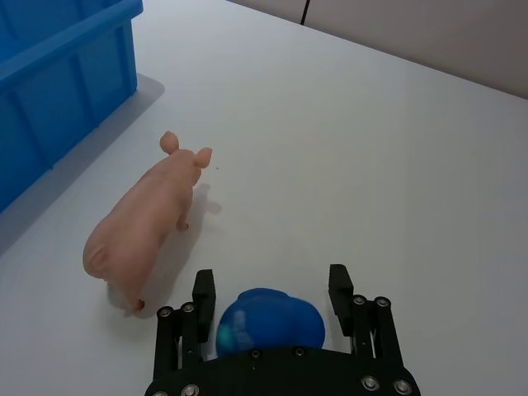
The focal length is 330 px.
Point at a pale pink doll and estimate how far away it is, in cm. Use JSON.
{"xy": [121, 247], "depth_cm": 13.5}
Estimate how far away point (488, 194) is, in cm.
27.0
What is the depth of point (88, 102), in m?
0.22
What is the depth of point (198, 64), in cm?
32.1
